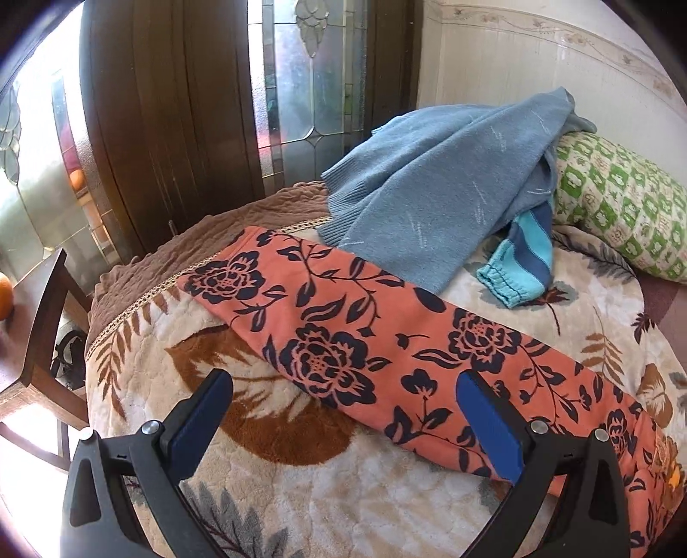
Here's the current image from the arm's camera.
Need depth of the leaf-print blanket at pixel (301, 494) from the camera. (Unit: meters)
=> 0.119 m
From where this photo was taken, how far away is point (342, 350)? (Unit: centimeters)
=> 18.1 cm
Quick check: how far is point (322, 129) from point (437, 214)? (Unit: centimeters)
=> 58.4 cm
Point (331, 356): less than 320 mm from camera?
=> Yes
